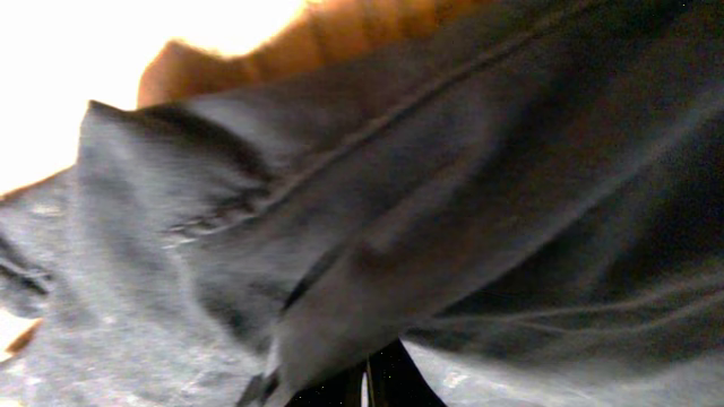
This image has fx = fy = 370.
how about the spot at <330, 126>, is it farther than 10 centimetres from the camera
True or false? false
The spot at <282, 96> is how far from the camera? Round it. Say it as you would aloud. six centimetres
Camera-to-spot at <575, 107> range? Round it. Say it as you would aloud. six centimetres
